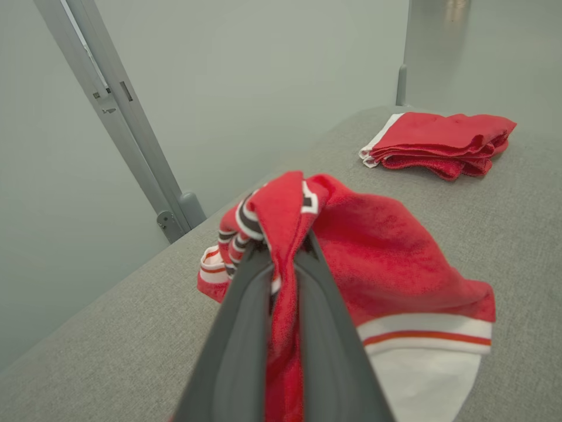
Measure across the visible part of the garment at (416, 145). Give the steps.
True size ≈ 17.6 cm
Edges: (368, 144), (505, 148)
Size in pixels = √((505 − 368)² + (148 − 144)²) = 137 px
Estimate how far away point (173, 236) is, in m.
0.678
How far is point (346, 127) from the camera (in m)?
0.545
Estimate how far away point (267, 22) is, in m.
0.649
